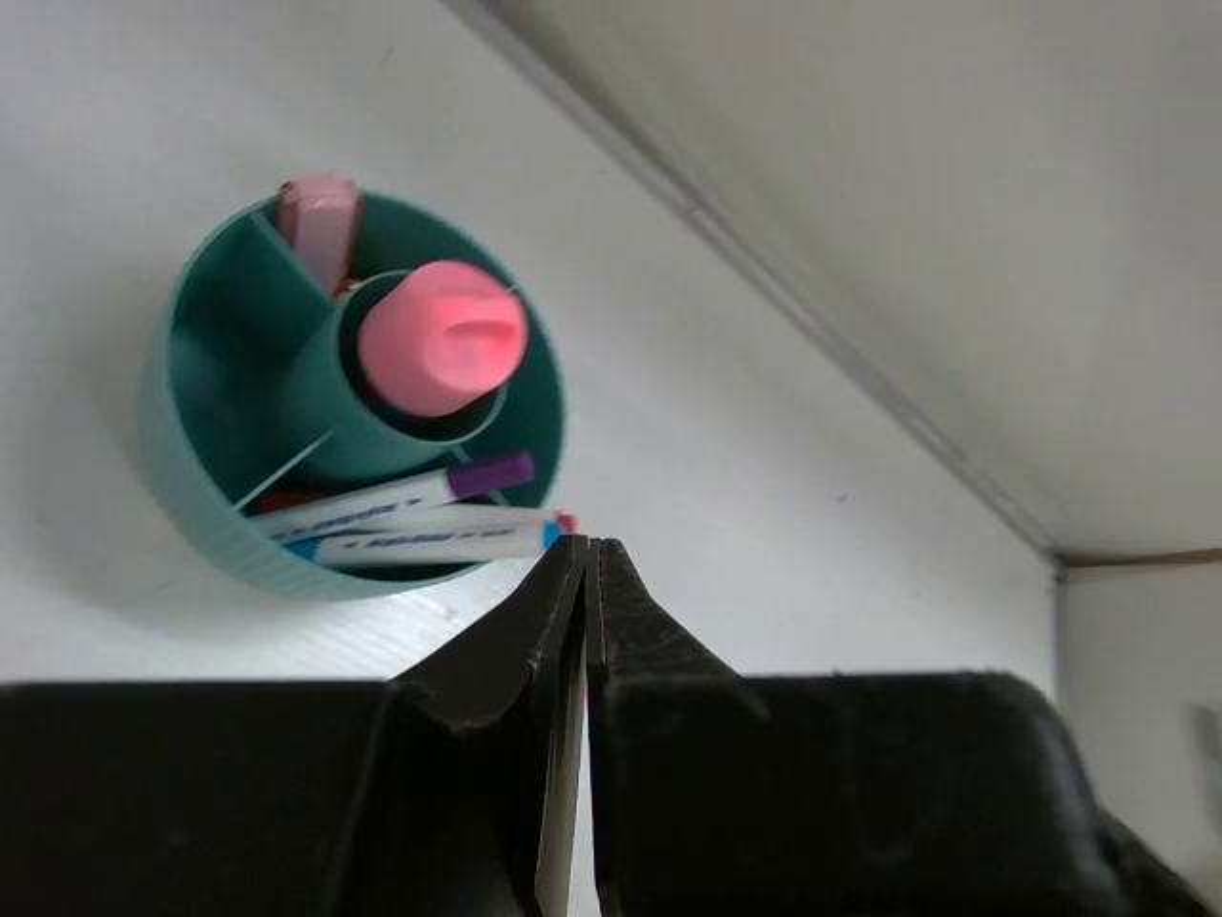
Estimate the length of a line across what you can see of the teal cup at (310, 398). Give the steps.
Physical span ≈ 15.2 cm
Endpoints: (140, 409), (559, 384)
Apparent span = √((559 - 140)² + (409 - 384)²) = 420 px
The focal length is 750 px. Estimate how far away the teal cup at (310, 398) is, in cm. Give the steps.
Depth = focal length · physical span / apparent span = 750 · 15.2 / 420 = 27.1 cm
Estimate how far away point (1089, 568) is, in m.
0.860
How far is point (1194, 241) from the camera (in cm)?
47.3
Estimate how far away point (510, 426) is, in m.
0.326
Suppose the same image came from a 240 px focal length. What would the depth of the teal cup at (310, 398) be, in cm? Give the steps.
Depth = focal length · physical span / apparent span = 240 · 15.2 / 420 = 8.7 cm
